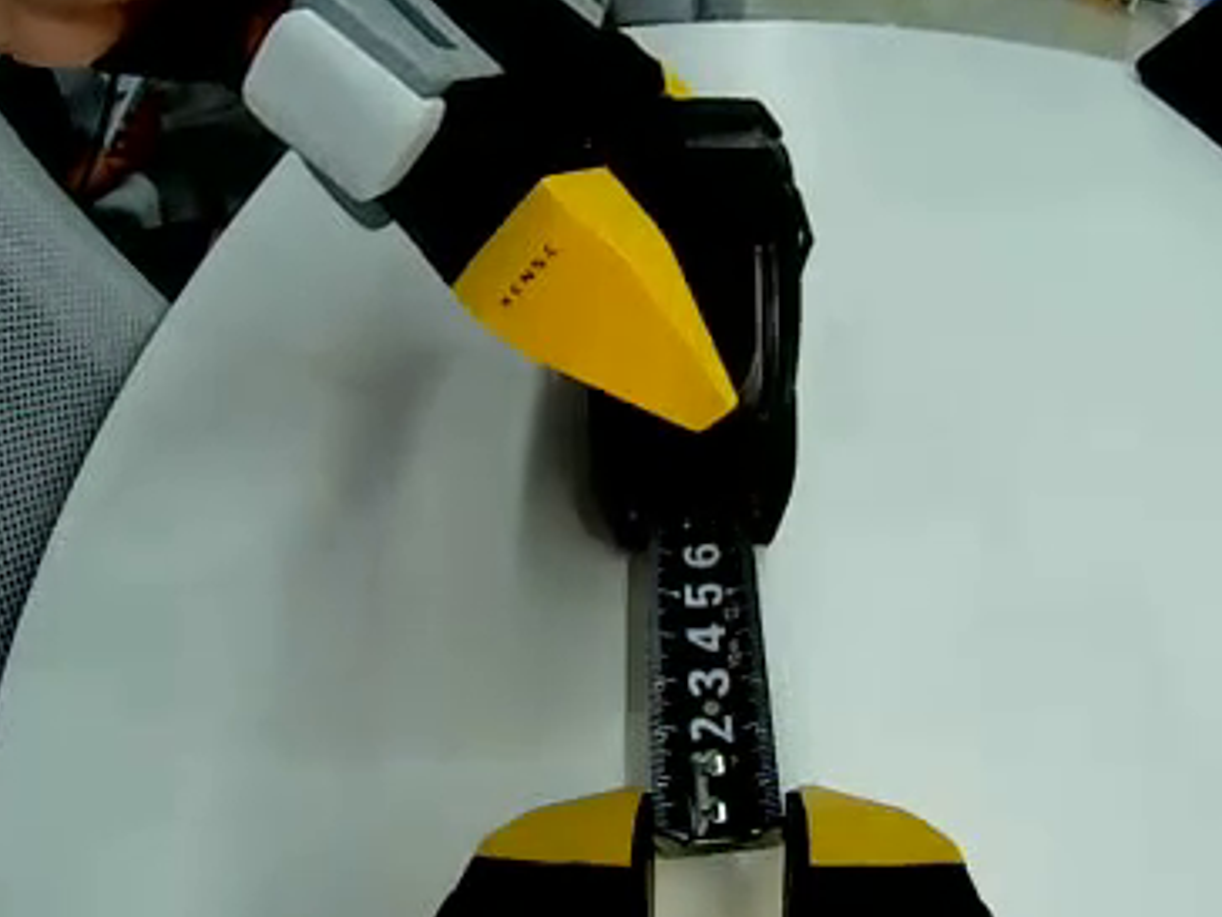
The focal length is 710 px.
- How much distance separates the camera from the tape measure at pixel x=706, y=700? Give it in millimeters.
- 129 millimeters
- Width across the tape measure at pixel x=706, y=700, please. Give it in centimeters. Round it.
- 2 centimeters
